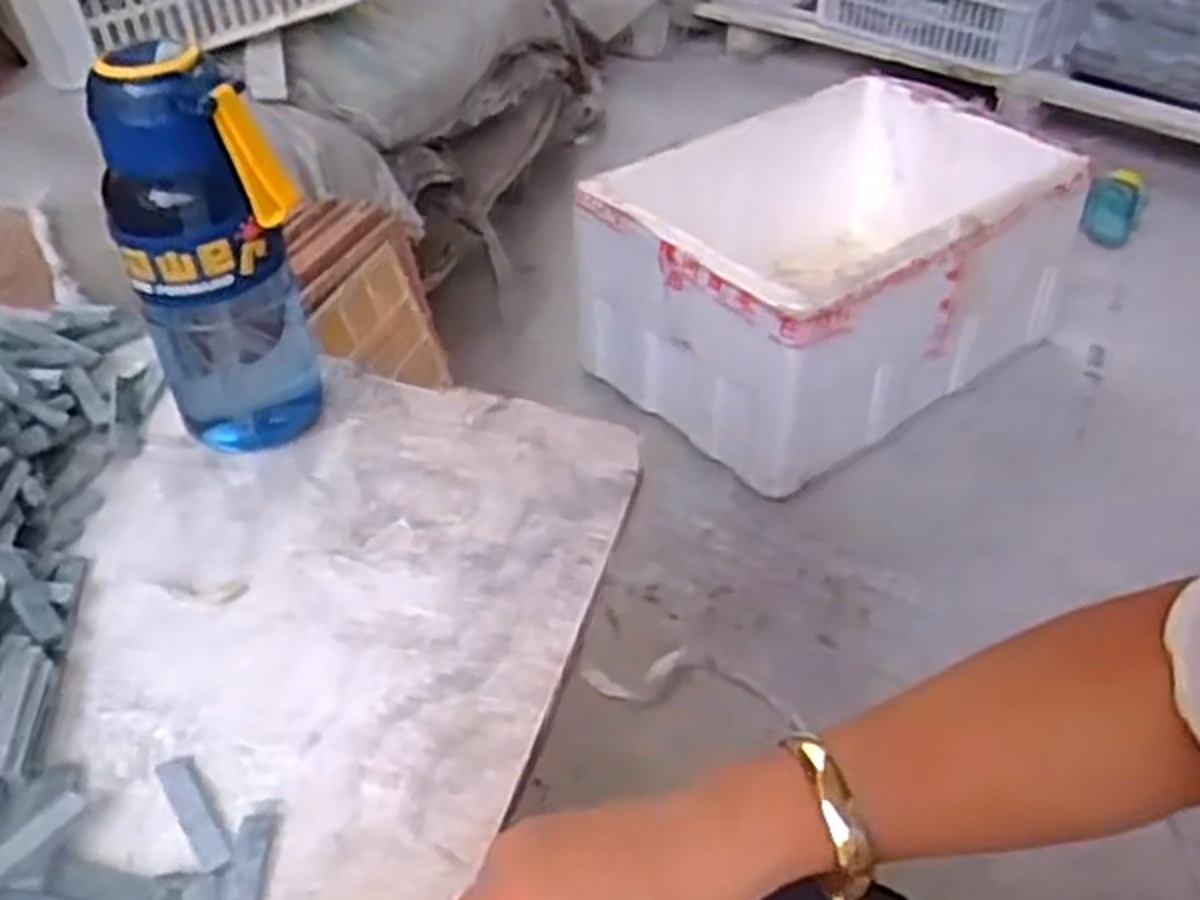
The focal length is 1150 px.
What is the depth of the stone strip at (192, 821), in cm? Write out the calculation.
Edge pixels: (171, 759), (222, 868)
Physical span ≈ 5.1 cm
Apparent span = sqrt((222 - 171)^2 + (868 - 759)^2) = 120 px
Distance from the camera = focal length * physical span / apparent span = 1150 * 5.1 / 120 = 48.9 cm
